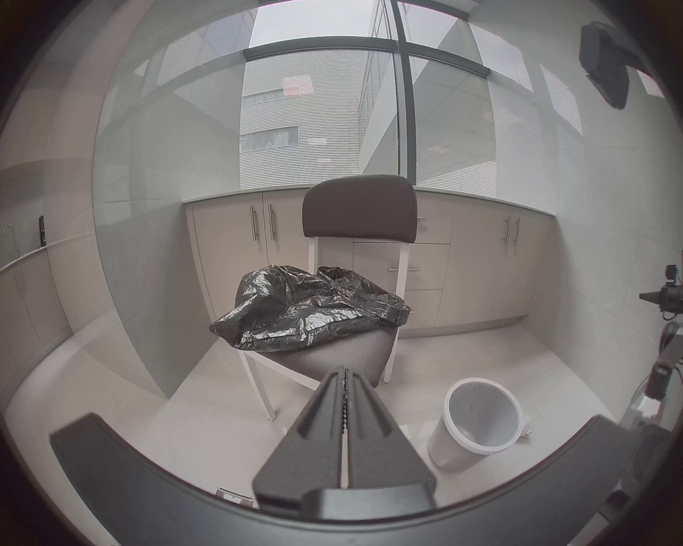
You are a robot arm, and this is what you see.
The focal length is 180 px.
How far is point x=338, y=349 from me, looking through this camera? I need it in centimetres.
31.5 centimetres or so.
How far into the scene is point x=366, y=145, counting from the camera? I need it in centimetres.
Roughly 101.6 centimetres from the viewpoint.
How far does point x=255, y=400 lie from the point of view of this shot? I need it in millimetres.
Approximately 609 millimetres.
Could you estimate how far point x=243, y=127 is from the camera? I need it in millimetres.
Close to 990 millimetres.
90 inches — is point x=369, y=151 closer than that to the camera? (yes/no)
Yes
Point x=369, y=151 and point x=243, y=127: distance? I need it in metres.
roughly 0.911 metres
